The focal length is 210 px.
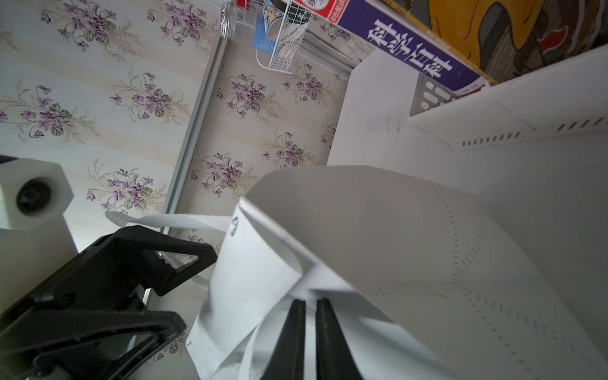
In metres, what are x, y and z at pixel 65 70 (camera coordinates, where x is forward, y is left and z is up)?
(0.498, 0.565, 0.259)

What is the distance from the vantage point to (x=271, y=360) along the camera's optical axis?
64mm

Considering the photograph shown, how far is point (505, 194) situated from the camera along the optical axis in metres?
0.209

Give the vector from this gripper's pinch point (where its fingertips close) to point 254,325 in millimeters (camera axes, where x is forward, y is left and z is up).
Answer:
(7, 26, -11)

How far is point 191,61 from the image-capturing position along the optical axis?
0.583m

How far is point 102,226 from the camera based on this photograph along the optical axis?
0.534 m

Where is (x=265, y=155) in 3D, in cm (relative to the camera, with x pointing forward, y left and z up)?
(66.1, 12.5, 9.6)

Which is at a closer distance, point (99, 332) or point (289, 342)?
point (289, 342)

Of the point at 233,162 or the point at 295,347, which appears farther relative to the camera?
the point at 233,162

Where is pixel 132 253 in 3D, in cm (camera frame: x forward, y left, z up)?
(17.8, 14.5, -5.0)

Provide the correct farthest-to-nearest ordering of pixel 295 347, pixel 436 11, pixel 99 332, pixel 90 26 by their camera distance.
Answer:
pixel 90 26 → pixel 436 11 → pixel 99 332 → pixel 295 347

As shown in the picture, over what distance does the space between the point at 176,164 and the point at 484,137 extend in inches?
24.55

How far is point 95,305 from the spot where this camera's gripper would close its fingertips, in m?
0.160

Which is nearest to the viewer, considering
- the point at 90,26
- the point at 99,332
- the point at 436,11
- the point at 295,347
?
the point at 295,347

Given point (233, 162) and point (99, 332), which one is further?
point (233, 162)

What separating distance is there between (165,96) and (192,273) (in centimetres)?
55.8

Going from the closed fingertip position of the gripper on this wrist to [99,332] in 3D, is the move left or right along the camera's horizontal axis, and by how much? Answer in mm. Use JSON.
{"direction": "left", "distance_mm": 112}

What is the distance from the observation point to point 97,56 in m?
0.516

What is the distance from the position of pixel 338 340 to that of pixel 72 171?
2.386 ft

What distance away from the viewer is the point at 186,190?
59.5cm

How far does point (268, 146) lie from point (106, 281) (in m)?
0.538

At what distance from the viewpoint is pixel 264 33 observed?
16.98 inches

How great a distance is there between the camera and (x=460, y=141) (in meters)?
0.248

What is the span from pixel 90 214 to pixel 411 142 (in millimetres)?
739

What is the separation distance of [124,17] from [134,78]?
13.5 cm

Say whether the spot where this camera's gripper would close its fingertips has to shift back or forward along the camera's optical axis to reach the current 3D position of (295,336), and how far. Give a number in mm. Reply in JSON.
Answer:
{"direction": "back", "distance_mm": 23}

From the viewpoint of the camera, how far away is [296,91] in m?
0.683
